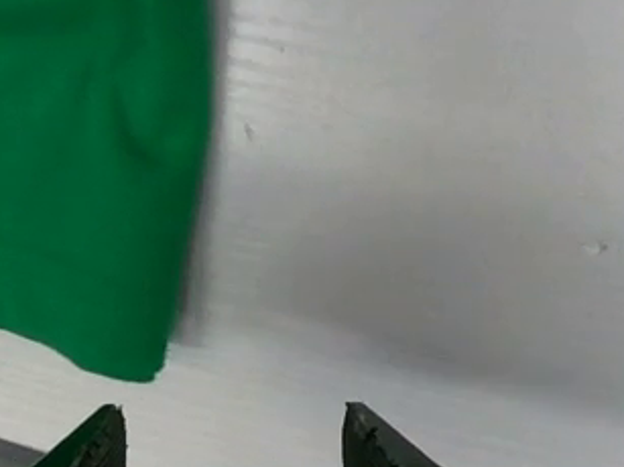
Would you say the point at column 133, row 427 or the point at column 190, row 220 is farther from the camera?
The point at column 133, row 427
how far away is the point at column 496, row 169 from the camera in this shot
151 mm
Distance of the point at column 574, row 315 from the lens?
158 mm
If I'm looking through this camera, how far away is the point at column 255, row 423?
190 mm
Has the point at column 377, row 206 got more than 70 mm of space between it and the camera?
Yes
What depth would a depth sensor at the camera report for the point at column 531, row 122?
146 mm
